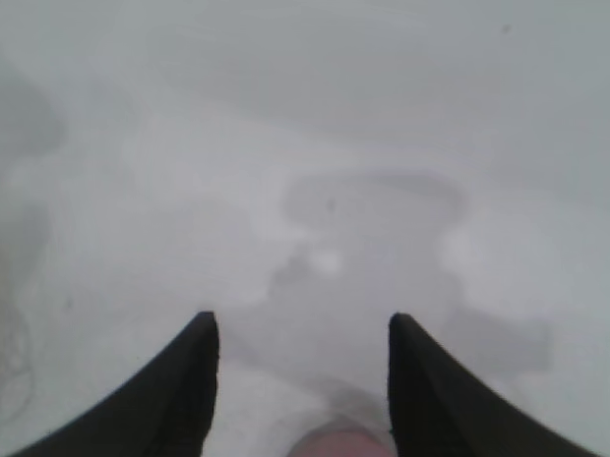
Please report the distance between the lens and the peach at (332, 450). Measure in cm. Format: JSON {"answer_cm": 26.3}
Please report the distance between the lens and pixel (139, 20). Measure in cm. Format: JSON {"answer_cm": 30.1}
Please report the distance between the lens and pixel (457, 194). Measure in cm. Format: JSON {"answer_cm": 26.6}
